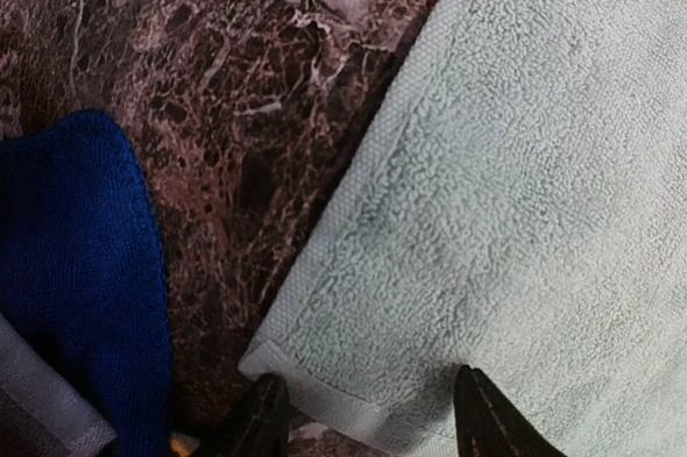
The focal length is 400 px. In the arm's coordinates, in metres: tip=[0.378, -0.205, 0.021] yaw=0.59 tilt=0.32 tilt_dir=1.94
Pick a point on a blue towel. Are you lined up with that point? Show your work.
Blue towel: at (82, 271)
Spot straight below the gripper: (370, 379)
Offset right in the image ≈ -0.070 m
Offset up in the image ≈ 0.034 m
Image right, in the arm's axes = (cos(yaw), sin(yaw)) = (cos(0.59), sin(0.59)) = (0.831, 0.556)
Image up, in the arm's axes = (-sin(yaw), cos(yaw)) = (-0.556, 0.831)
Move = offset right × image right + offset up × image up = -0.070 × (0.831, 0.556) + 0.034 × (-0.556, 0.831) = (-0.077, -0.011) m
Goal = tip + move = (0.378, -0.205) + (-0.077, -0.011) = (0.301, -0.216) m
Distance to move = √((-0.077)² + (-0.011)²) = 0.078 m
Lined up (within 0.02 m)? 0.078 ≥ 0.02, so no
